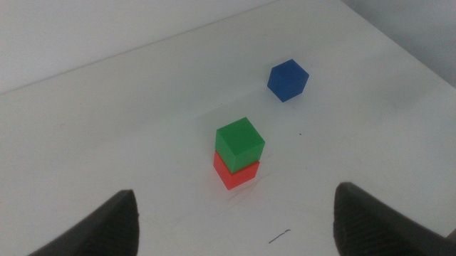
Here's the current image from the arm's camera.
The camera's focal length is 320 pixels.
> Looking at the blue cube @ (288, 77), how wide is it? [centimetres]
7.4 cm
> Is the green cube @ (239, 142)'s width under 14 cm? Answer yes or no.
Yes
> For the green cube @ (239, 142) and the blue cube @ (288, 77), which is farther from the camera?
The blue cube
